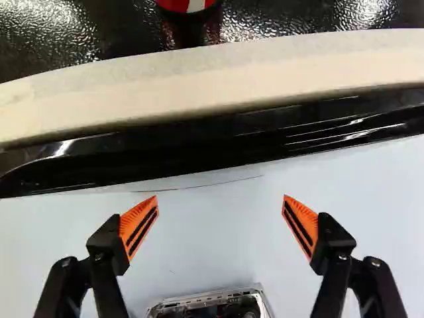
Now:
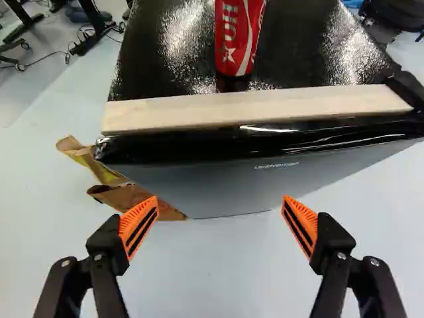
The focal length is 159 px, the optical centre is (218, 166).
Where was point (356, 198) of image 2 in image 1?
[354, 157]
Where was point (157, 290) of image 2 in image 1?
[158, 253]
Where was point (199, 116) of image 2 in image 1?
[124, 103]
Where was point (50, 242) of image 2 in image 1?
[46, 220]
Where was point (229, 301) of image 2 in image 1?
[224, 257]
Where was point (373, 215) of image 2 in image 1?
[368, 174]
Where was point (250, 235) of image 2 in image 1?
[243, 200]
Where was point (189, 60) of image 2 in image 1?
out of view
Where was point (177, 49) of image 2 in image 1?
out of view
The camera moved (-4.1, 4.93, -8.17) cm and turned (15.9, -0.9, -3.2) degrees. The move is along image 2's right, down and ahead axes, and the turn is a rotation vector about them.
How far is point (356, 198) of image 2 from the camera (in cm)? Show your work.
Match in image 1: (354, 157)
Lens distortion: small
With the camera's turn undone = (354, 157) rotated by (-15.9, 0.9, 3.2) degrees = (362, 210)
Disparity in y = 210 − 198 = 12 px
Pixels from centre = 210 − 166 = 44 px
Depth = (focal length × move down − pixels from centre × move ahead) ÷ disparity = (159 × 4.93 − 44 × (-8.17)) ÷ 12 = (783.87 − (-359.48)) ÷ 12 = 1143.35 ÷ 12 = 95.3 cm
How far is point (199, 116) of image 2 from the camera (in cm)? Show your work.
Match in image 1: (124, 103)
Lens distortion: small
With the camera's turn undone = (124, 103) rotated by (-15.9, 0.9, 3.2) degrees = (136, 146)
Disparity in x = 136 − 199 = -63 px
Pixels from centre = 136 − 218 = -82 px
Depth = (focal length × move right − pixels from centre × move ahead) ÷ disparity = (159 × (-4.1) − (-82) × (-8.17)) ÷ (-63) = (-651.9 − 669.94) ÷ (-63) = -1321.84 ÷ (-63) = 21.0 cm
